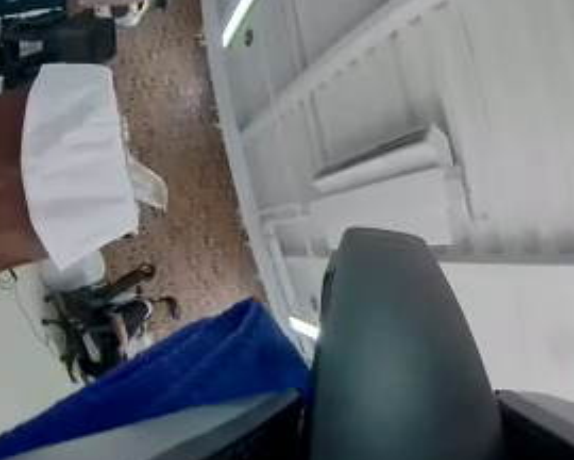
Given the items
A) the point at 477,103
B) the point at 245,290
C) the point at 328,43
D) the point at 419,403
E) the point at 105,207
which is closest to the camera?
the point at 419,403

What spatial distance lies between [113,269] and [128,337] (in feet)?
3.244

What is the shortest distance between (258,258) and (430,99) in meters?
3.150

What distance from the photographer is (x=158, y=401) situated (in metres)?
0.082

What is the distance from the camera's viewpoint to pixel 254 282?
4.482 meters

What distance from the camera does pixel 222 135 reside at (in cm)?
433.7

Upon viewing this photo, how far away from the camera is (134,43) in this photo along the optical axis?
12.454ft

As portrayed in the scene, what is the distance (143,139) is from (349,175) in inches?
108.53

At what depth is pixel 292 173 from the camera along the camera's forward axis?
3.732 metres

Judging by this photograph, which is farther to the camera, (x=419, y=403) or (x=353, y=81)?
(x=353, y=81)

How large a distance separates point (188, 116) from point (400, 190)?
10.511 feet

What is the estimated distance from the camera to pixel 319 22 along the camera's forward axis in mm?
2690

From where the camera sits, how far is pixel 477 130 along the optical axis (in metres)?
1.647

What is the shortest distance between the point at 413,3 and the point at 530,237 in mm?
1621

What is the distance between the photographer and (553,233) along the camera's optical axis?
1.348 metres

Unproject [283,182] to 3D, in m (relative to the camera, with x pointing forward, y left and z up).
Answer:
(3.870, 0.046, 0.564)

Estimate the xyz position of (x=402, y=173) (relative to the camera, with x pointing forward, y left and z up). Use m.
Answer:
(1.908, -0.710, 0.364)

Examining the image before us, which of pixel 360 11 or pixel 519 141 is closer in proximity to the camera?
pixel 519 141

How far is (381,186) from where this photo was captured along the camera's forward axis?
207.2 cm

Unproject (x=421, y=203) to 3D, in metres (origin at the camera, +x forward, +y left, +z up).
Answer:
(1.802, -0.797, 0.168)

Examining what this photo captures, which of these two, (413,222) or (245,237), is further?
(245,237)

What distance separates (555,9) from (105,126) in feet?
6.320

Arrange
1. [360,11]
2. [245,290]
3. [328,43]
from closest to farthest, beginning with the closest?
[360,11] < [328,43] < [245,290]
